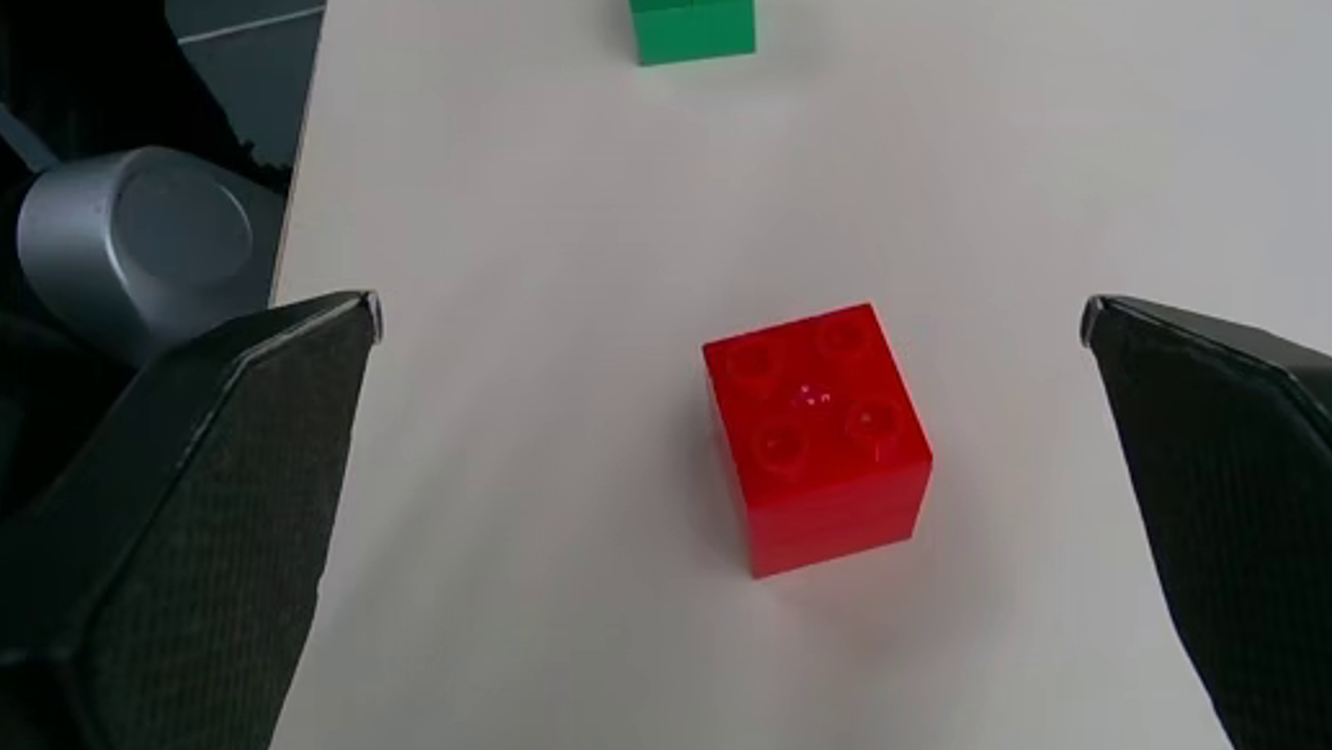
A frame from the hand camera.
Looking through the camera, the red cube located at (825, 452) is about 6.2 inches away.
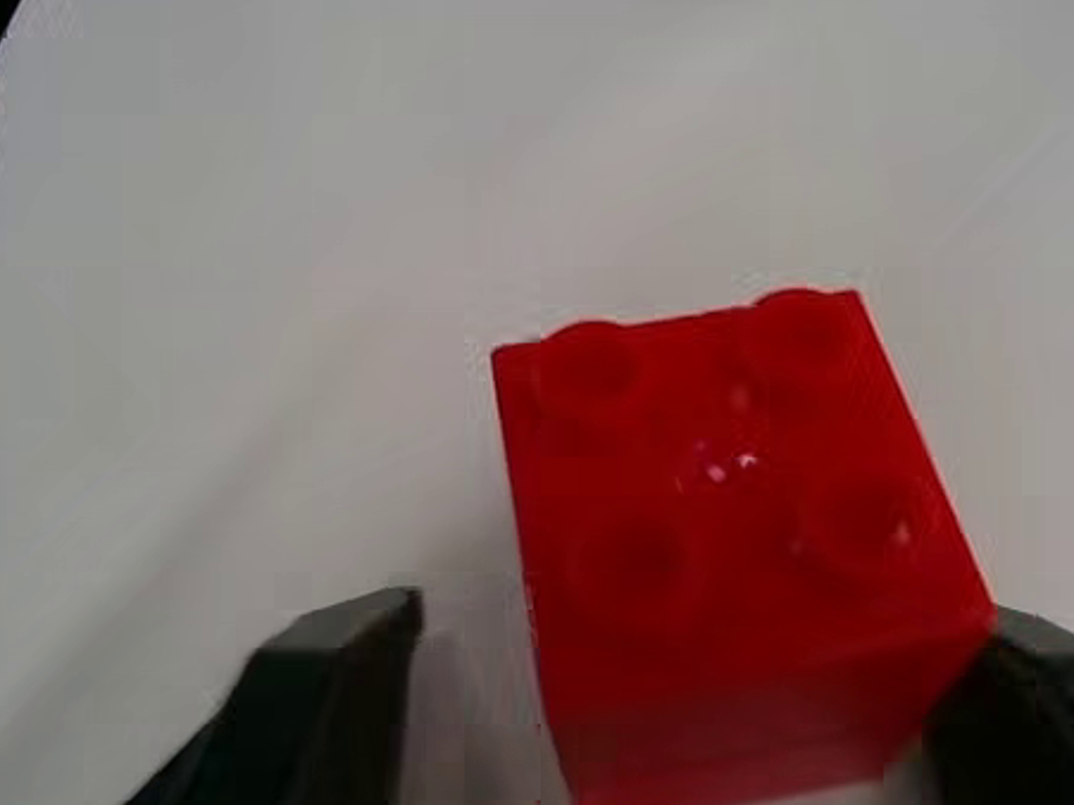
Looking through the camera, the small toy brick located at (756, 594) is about 2.8 inches away.
